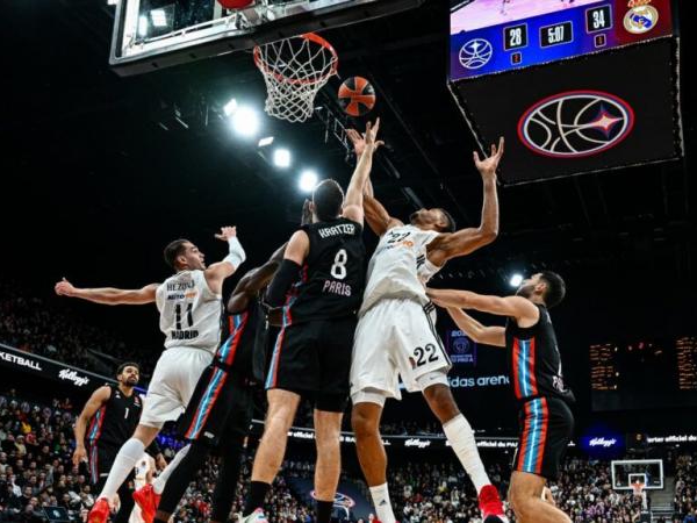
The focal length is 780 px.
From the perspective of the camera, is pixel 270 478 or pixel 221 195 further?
pixel 221 195

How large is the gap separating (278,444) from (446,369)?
3.42 ft

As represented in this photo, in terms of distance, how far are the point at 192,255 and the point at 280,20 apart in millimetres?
2249

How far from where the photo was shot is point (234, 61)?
13.6 m

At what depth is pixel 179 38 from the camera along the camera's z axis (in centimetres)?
705

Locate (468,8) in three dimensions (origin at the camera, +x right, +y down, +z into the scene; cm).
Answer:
(131, -275, 847)

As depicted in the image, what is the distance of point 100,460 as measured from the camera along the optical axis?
7.89 m

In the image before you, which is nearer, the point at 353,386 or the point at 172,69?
the point at 353,386

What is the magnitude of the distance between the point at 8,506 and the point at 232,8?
9.76m

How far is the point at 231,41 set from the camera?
687cm

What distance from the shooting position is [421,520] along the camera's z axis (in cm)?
2608

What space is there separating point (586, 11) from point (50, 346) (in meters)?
16.6

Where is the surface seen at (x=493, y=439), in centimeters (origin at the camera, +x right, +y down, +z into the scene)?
(503, 620, 2702)

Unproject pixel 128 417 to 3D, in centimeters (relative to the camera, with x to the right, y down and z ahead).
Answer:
(-228, 162, 812)

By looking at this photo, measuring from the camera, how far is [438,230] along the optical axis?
523 cm

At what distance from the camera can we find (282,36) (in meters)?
6.78

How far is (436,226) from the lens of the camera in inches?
205

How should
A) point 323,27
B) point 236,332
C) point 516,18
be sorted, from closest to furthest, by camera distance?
point 236,332 → point 323,27 → point 516,18

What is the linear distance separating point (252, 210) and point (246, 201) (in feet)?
2.58

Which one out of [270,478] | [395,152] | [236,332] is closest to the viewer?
[270,478]

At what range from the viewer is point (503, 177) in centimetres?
1181

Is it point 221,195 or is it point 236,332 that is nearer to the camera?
point 236,332

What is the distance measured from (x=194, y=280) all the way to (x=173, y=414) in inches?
36.5
